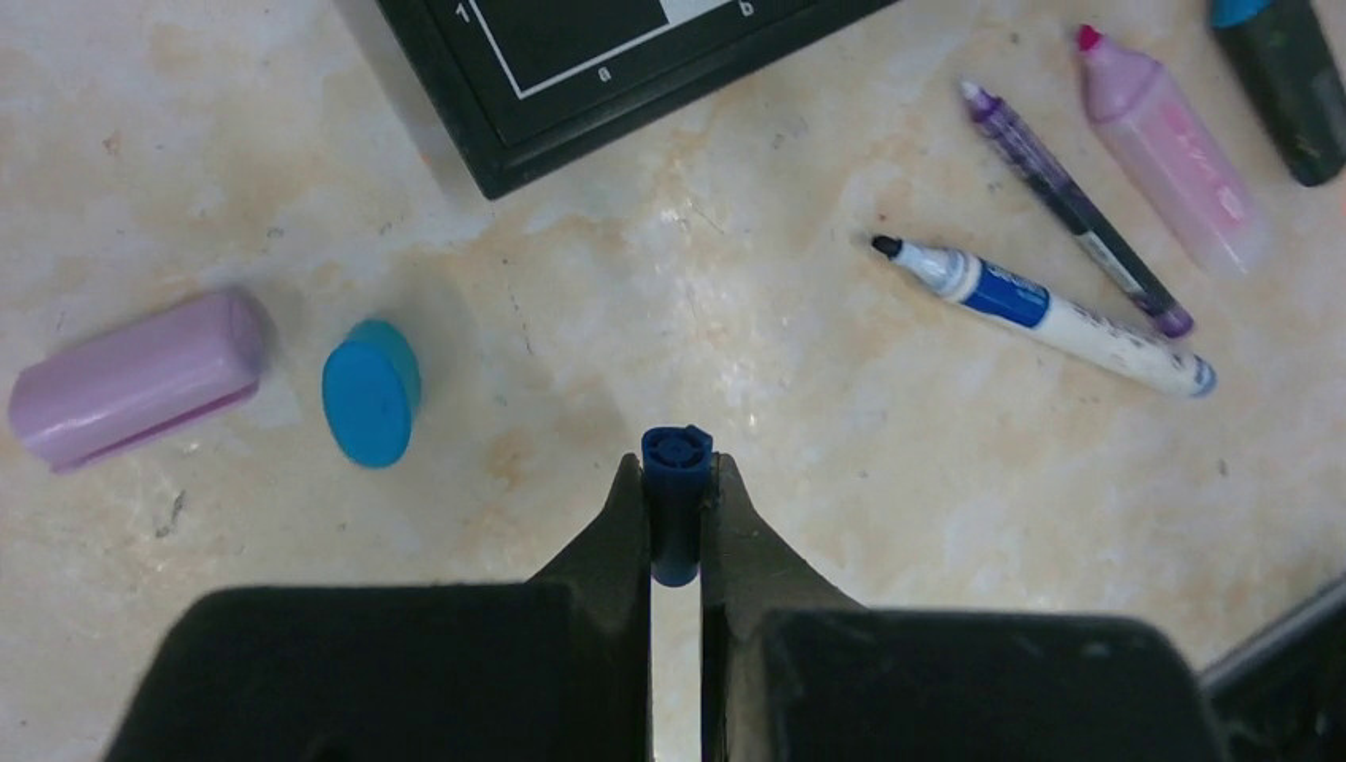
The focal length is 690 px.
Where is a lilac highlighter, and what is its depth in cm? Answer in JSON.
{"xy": [170, 369], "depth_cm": 12.8}
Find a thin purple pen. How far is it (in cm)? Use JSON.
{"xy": [1002, 127], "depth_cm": 19.0}
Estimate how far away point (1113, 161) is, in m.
0.213
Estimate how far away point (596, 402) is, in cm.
17.7
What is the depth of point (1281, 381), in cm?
26.0
